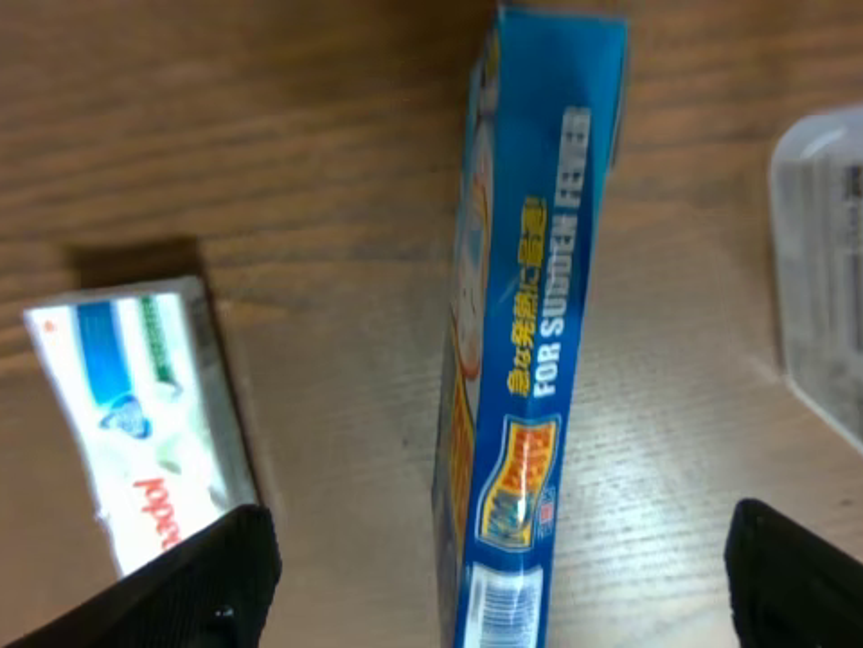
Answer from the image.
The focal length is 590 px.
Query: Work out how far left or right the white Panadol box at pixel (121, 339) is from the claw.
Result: About 12.4 cm left.
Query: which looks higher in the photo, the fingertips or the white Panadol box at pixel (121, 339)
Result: The white Panadol box at pixel (121, 339) is higher in the photo.
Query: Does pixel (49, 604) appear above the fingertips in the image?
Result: No.
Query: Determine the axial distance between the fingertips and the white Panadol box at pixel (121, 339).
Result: Approximately 10.4 cm.
